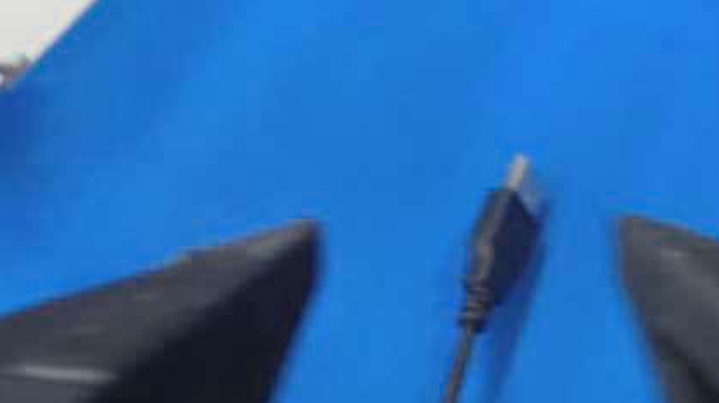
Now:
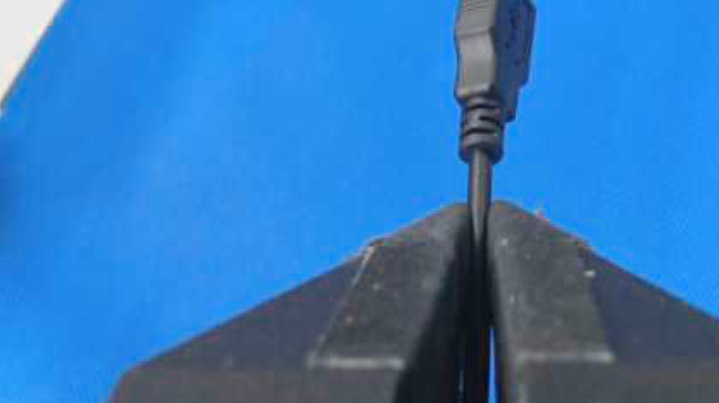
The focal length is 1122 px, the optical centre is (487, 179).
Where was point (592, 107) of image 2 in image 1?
[627, 154]
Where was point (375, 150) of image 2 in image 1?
[403, 159]
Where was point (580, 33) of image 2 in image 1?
[624, 84]
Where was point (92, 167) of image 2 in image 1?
[115, 128]
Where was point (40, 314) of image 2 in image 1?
[33, 259]
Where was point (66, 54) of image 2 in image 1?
[110, 18]
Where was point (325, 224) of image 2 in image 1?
[341, 221]
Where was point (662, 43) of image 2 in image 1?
[705, 107]
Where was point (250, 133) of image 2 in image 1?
[281, 122]
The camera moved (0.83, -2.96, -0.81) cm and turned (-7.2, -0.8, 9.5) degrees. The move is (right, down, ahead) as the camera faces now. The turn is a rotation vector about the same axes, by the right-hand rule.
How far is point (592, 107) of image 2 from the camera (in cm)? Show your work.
Same point in image 1: (627, 154)
Lens distortion: small
With the camera's turn undone = (627, 154) rotated by (7.2, 0.8, -9.5) degrees = (627, -12)
Shift in y = -12 - 107 = -119 px
Pixels from centre = -12 - 179 = -191 px
Depth = (focal length * move down - pixels from centre * move ahead) / shift = (1122 * (-2.96) - (-191) * (-0.81)) / (-119) = (-3321.12 - 154.71) / (-119) = -3475.83 / (-119) = 29.2 cm
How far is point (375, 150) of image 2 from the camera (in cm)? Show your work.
Same point in image 1: (403, 159)
Lens distortion: small
With the camera's turn undone = (403, 159) rotated by (7.2, 0.8, -9.5) degrees = (404, 31)
Shift in y = 31 - 150 = -119 px
Pixels from centre = 31 - 179 = -148 px
Depth = (focal length * move down - pixels from centre * move ahead) / shift = (1122 * (-2.96) - (-148) * (-0.81)) / (-119) = (-3321.12 - 119.88) / (-119) = -3441 / (-119) = 28.9 cm
